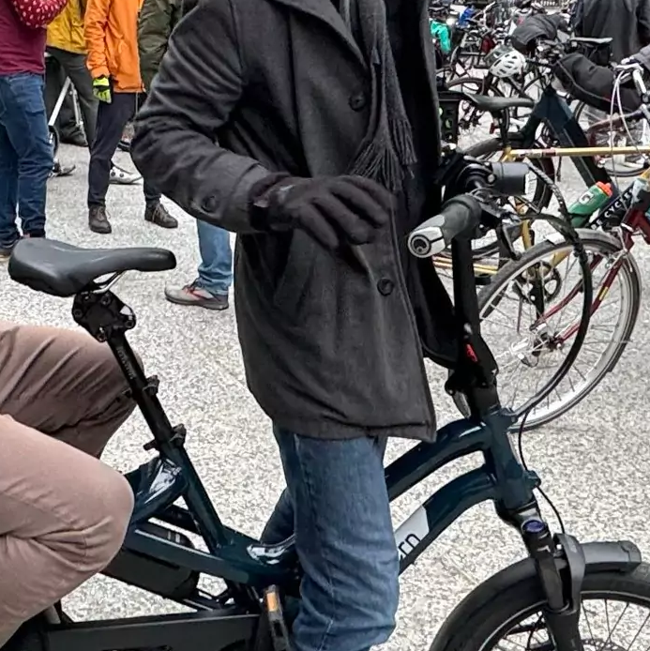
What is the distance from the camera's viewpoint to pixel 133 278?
260 inches

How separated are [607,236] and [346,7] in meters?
2.99

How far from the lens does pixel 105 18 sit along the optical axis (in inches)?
288

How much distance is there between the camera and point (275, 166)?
1951mm

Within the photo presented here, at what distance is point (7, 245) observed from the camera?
6665mm

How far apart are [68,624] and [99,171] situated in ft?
17.8

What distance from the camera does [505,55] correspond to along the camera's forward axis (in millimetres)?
6820

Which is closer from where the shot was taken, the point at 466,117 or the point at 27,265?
the point at 27,265

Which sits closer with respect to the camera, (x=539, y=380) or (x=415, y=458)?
(x=415, y=458)

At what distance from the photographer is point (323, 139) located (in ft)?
6.24

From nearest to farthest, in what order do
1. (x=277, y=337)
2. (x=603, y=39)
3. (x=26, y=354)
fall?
(x=277, y=337)
(x=26, y=354)
(x=603, y=39)

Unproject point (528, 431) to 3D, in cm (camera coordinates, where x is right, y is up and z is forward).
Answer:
(81, -43, 475)

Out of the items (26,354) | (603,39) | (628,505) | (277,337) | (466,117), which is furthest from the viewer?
(466,117)

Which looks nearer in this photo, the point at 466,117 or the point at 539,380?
the point at 539,380

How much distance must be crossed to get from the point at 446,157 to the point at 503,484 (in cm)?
64

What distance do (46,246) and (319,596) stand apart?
81 cm

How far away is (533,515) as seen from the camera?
2257 millimetres

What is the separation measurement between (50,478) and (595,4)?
8.55 metres

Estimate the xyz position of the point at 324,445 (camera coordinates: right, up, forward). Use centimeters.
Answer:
(0, -20, 198)

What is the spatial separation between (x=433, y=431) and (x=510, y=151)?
3477mm

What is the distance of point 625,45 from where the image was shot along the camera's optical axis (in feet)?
31.3

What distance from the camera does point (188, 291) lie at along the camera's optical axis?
6105 mm

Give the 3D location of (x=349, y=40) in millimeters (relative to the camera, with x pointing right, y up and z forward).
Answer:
(38, 451, 1826)
